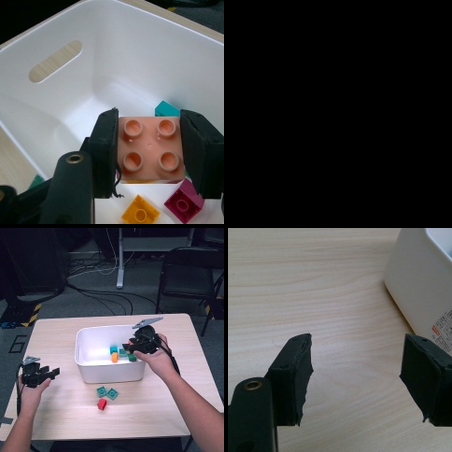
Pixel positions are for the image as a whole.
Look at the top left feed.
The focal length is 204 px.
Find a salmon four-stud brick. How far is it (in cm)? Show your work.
Location: (148, 151)
Opposite edges: (151, 117), (151, 182)
Size in the image = 182 − 117 = 65 px
True size ≈ 3.2 cm
Distance = focal length × true size ÷ size in the image = 204 × 3.2 ÷ 65 = 10.0 cm
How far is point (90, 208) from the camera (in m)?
0.05
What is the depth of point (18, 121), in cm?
23.2
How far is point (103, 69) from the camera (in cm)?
32.9
